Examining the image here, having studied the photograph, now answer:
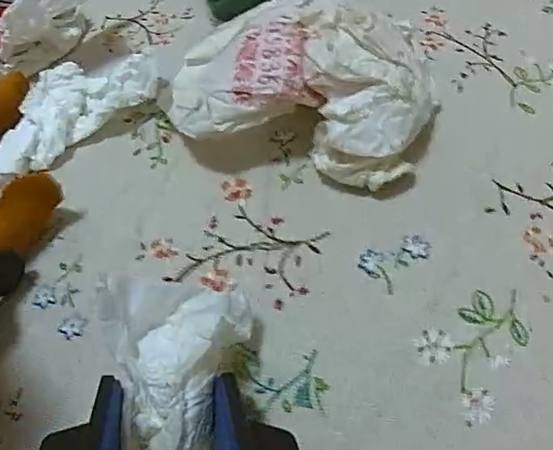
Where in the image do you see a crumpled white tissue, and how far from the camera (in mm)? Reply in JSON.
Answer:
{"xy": [172, 375], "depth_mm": 112}

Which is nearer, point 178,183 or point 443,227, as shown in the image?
point 443,227

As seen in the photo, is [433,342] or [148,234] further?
[148,234]

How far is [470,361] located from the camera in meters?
0.127

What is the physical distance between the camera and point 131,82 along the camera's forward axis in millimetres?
188

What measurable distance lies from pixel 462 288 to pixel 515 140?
66 millimetres

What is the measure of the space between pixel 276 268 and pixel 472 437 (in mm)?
76

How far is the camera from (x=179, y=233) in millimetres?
162

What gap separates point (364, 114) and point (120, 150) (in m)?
0.096

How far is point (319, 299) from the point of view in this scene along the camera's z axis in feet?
0.468

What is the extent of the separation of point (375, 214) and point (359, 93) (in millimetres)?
38

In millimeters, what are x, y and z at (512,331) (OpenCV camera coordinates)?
(69, 28, 130)

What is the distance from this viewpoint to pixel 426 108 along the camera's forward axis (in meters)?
0.165

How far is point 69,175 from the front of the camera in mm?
184

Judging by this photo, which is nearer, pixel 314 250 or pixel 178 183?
pixel 314 250

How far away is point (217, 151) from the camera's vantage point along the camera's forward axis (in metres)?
0.181

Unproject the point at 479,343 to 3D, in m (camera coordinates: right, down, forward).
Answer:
(0.058, 0.031, 0.129)

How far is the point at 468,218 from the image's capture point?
15.2cm
